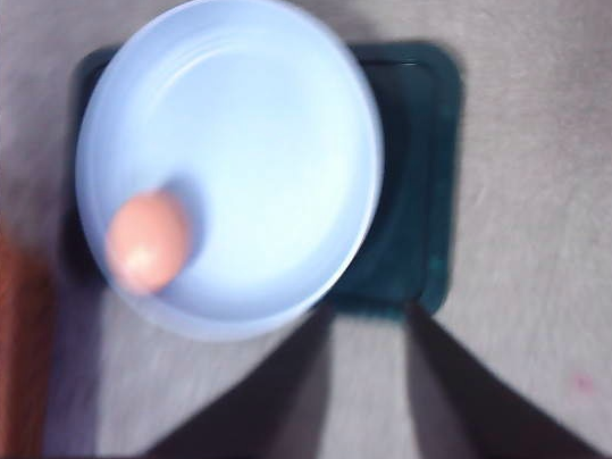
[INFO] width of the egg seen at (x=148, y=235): 0.058 metres
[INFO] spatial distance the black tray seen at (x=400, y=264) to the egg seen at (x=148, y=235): 0.146 metres
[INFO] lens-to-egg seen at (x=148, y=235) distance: 0.297 metres
